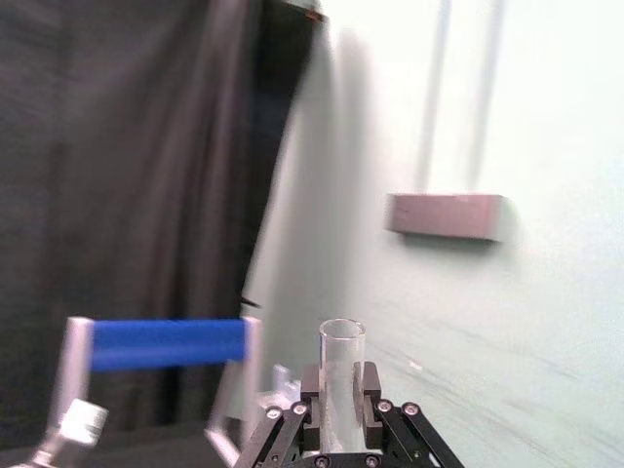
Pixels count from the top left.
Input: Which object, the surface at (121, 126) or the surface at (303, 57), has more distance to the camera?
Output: the surface at (303, 57)
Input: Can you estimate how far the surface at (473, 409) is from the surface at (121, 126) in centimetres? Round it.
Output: about 116 centimeters
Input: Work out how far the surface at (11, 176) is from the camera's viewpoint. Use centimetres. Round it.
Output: about 102 centimeters
